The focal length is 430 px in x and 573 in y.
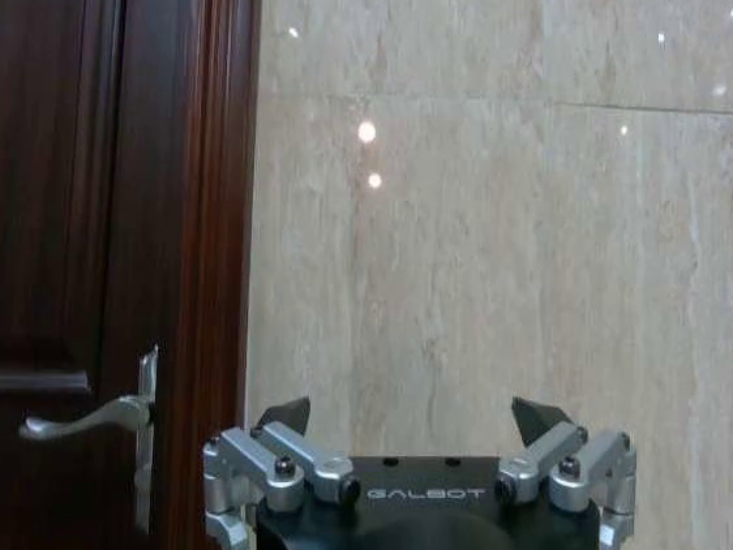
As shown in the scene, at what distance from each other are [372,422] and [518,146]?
21.9 centimetres

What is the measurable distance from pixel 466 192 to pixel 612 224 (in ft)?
0.424

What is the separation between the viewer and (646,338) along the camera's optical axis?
35.2cm

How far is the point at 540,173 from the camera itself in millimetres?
364

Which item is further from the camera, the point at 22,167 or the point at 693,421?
the point at 22,167

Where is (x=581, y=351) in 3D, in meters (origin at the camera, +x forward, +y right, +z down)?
(0.354, 0.184, 0.049)

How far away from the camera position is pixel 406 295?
1.191ft

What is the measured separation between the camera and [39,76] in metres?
0.487

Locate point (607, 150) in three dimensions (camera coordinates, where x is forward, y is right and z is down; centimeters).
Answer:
(36.3, 21.3, -8.2)

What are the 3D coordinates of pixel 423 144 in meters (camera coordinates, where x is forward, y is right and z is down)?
(0.371, 0.051, -0.086)

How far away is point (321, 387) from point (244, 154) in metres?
0.157

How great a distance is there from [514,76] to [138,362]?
0.431m

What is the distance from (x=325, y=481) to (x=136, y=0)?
50.9 cm

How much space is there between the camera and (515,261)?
0.361 metres

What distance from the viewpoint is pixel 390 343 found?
1.185 feet

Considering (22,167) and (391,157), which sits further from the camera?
(22,167)

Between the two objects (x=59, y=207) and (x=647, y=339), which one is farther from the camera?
(x=59, y=207)

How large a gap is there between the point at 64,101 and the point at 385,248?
15.20 inches

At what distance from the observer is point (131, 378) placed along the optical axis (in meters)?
0.462

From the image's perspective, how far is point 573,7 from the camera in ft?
1.223

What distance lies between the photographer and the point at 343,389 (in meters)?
0.360
